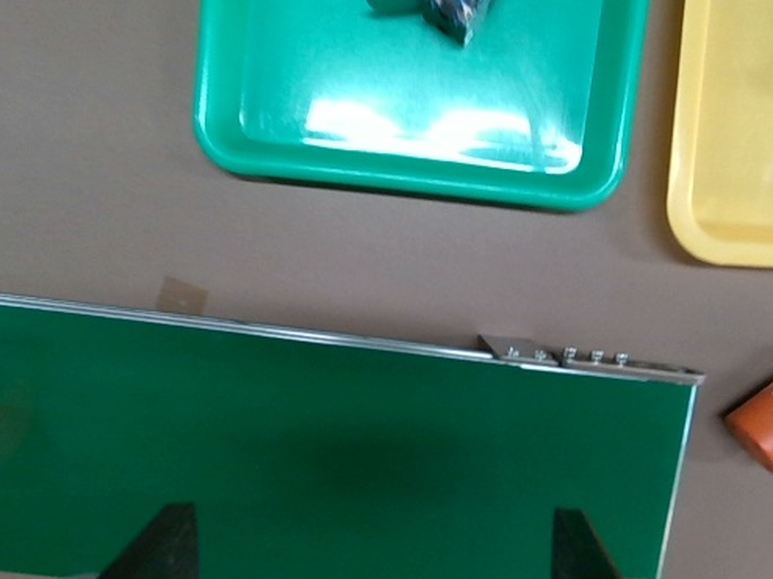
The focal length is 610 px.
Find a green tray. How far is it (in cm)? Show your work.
Location: (319, 89)
Endpoints: (201, 39), (637, 69)
Span in the image = √((637 - 201)² + (69 - 39)²) = 437 px
Physical span ≈ 25.0 cm
Distance from the camera = focal length × physical span / span in the image = 610 × 25.0 / 437 = 34.9 cm
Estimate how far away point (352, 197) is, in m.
0.377
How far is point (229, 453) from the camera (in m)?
0.323
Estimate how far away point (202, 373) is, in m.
0.318
